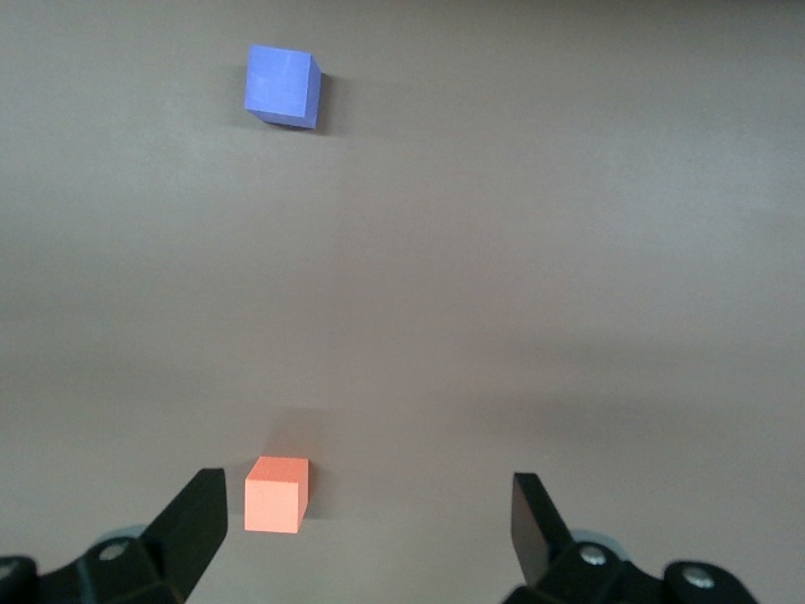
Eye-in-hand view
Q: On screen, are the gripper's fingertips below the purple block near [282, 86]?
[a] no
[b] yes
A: [b] yes
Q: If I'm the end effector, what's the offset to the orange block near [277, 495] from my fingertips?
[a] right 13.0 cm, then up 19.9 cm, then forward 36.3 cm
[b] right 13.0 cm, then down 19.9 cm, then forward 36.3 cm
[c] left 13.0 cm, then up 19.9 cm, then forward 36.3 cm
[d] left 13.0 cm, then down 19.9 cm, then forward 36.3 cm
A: [d] left 13.0 cm, then down 19.9 cm, then forward 36.3 cm
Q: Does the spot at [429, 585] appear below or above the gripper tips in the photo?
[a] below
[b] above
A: [a] below
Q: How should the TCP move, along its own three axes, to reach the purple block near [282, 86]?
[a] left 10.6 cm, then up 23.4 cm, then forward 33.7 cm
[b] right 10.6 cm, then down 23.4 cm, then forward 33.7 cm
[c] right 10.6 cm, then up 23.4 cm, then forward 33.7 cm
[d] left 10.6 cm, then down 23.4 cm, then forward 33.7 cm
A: [a] left 10.6 cm, then up 23.4 cm, then forward 33.7 cm
